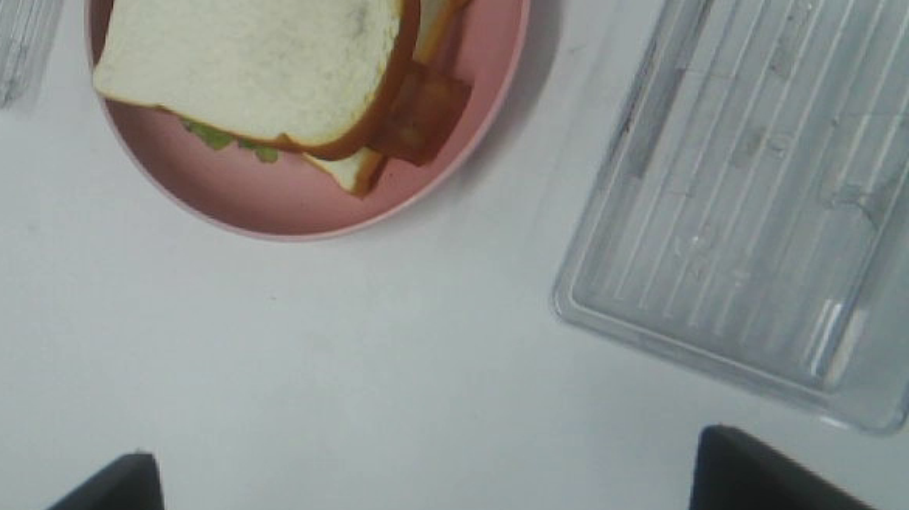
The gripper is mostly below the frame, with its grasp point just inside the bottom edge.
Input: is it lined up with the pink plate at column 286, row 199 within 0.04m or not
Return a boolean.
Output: false
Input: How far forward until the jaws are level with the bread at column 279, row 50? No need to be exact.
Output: 0.23m
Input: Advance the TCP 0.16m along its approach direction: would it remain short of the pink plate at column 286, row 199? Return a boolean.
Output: true
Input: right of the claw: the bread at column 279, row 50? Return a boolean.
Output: false
